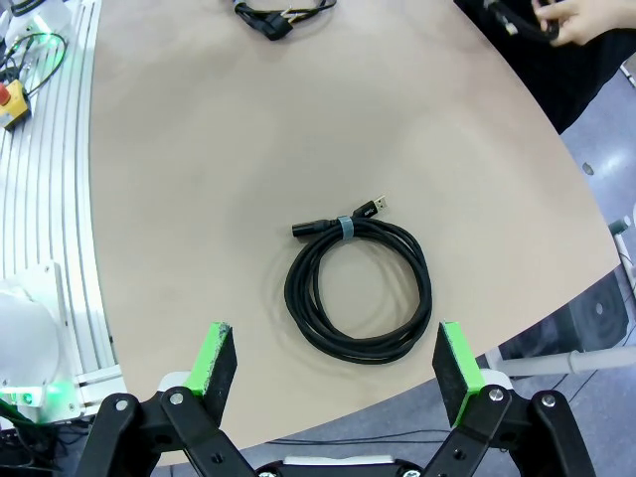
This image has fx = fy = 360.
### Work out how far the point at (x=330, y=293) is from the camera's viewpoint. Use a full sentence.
From where the picture was taken, the point at (x=330, y=293) is about 32.9 cm away.

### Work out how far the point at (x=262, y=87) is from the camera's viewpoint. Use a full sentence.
From where the picture was taken, the point at (x=262, y=87) is about 40.2 cm away.

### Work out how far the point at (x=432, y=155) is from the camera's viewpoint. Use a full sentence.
From where the picture was taken, the point at (x=432, y=155) is about 38.4 cm away.

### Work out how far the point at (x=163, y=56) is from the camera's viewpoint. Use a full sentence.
From where the picture was taken, the point at (x=163, y=56) is about 41.9 cm away.

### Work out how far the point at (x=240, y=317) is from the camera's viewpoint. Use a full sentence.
From where the picture was taken, the point at (x=240, y=317) is about 31.7 cm away.

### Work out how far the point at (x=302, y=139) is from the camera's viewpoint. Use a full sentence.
From where the picture was taken, the point at (x=302, y=139) is about 38.0 cm away.

